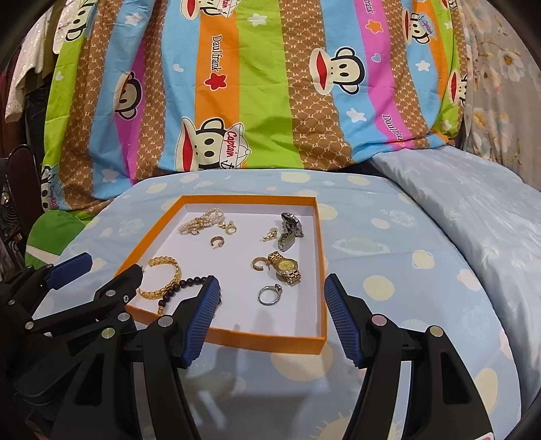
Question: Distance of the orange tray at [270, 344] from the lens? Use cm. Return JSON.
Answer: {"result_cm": 13.5}

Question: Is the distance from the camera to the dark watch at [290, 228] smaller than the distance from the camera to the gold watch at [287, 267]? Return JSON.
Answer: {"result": false}

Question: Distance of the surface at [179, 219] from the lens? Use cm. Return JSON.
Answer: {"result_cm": 30.1}

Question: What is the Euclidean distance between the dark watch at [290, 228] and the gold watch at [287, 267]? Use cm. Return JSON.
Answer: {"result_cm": 7.0}

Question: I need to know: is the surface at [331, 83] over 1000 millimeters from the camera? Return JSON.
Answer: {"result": false}

